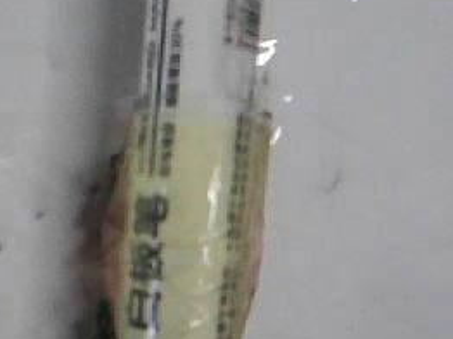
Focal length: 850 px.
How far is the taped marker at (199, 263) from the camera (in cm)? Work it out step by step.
True size ≈ 2.2 cm
Endpoints: (105, 254), (258, 270)
Size in the image = sqrt((258 - 105)^2 + (270 - 254)^2) = 154 px
Distance = focal length * true size / size in the image = 850 * 2.2 / 154 = 12.1 cm
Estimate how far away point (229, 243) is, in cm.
11.4
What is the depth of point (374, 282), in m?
0.168
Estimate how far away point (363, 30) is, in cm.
16.1
